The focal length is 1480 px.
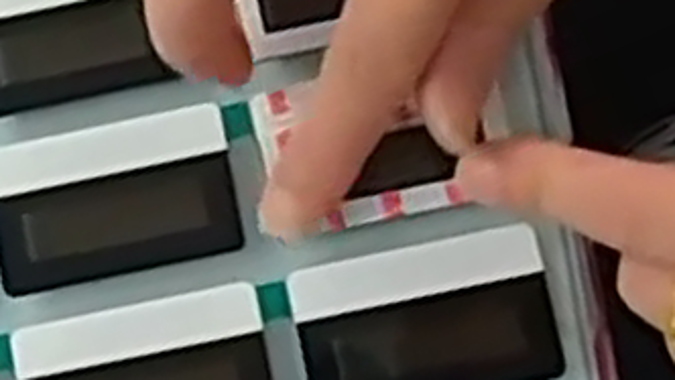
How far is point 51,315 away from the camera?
1.051ft

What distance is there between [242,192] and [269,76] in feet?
0.087

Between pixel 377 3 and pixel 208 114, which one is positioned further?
pixel 208 114

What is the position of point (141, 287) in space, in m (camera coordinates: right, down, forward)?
(-0.043, 0.021, 0.321)

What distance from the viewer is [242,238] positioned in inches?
12.72

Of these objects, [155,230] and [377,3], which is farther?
[155,230]

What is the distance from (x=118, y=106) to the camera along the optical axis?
330 millimetres

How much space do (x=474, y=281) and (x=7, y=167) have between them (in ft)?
0.347

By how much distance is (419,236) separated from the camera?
1.057ft

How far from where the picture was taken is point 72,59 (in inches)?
13.08

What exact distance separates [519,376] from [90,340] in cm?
9.2

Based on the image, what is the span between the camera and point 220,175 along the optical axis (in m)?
0.326

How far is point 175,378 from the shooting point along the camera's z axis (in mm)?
316

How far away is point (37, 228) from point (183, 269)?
0.034m

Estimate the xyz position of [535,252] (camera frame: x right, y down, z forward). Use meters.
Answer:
(0.042, 0.014, 0.320)

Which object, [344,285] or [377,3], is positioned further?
[344,285]

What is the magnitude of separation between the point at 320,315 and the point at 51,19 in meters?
0.091

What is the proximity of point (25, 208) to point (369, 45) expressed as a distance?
0.287 ft

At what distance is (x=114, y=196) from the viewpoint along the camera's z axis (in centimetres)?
32.5

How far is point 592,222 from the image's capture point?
0.298 meters

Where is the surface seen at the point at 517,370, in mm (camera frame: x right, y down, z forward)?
(38, 38, 315)
